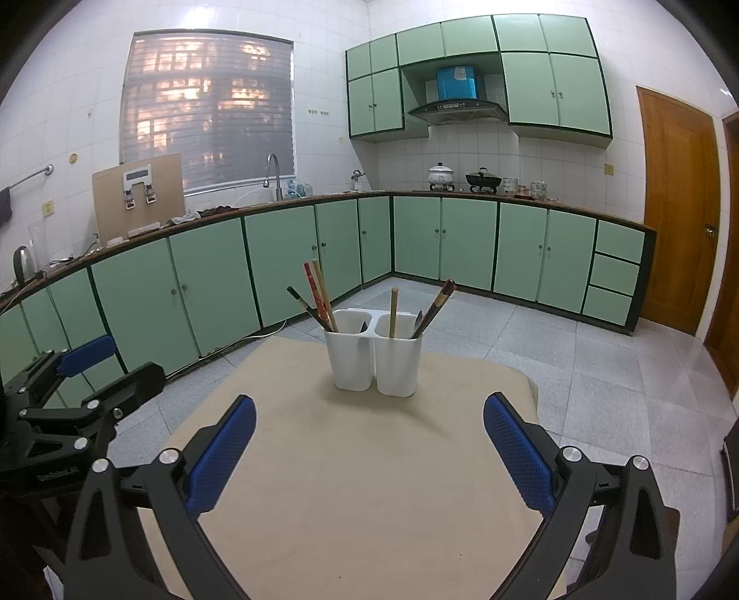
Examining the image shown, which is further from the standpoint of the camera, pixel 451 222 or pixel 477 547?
pixel 451 222

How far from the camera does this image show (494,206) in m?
1.782

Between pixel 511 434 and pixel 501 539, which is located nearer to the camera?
pixel 511 434

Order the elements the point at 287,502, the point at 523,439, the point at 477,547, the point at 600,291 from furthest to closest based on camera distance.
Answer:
1. the point at 600,291
2. the point at 287,502
3. the point at 477,547
4. the point at 523,439

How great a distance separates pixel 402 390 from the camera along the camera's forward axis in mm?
446

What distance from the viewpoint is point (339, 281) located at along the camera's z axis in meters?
2.054

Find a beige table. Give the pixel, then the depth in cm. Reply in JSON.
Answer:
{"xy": [360, 485], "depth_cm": 30.6}

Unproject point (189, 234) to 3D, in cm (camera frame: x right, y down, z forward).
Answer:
(-89.0, -39.3, 115.3)

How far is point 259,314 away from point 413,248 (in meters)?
1.407

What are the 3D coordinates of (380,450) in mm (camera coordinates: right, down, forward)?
(15, 187, 358)

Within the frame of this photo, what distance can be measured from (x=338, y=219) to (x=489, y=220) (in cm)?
108.9

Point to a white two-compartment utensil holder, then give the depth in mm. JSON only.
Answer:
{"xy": [373, 353], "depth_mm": 434}

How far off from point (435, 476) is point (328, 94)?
9.554ft

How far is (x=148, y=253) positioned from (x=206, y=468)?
1.403 m

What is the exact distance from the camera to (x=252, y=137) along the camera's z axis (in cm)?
171.1

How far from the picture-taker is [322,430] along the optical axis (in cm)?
39.4

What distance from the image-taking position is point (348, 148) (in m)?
2.471

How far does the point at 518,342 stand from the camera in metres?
1.493

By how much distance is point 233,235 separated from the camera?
1.345 metres
